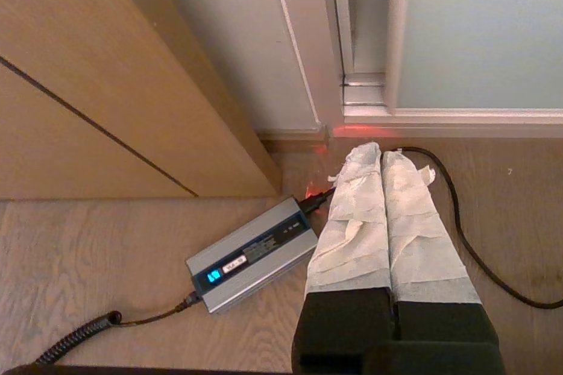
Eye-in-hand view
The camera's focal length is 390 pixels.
How long is it, the small grey power box at <273, 243>?
[A] 47.0 cm
[B] 22.1 cm
[C] 99.8 cm
[D] 10.4 cm
[B]
In this image, is the small grey power box at <273, 243> narrower than 8 cm?
[A] No
[B] Yes
[A]
From where this photo was taken, how far away is the small grey power box at <273, 243>?
[A] 41.0 cm
[B] 67.8 cm
[B]
